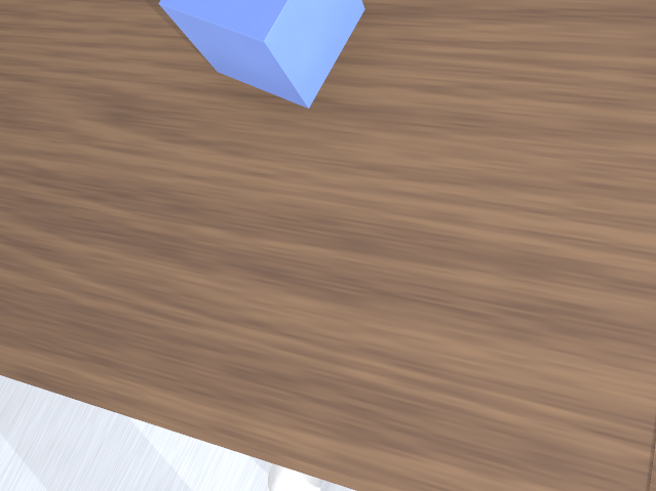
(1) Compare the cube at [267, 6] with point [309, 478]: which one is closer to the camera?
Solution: The cube at [267, 6]
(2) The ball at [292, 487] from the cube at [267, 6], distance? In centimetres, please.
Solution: 36.2 centimeters
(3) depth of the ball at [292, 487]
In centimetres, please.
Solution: 46.5 centimeters
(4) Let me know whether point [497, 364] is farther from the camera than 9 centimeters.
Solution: Yes
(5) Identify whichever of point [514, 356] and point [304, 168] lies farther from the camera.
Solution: Point [304, 168]
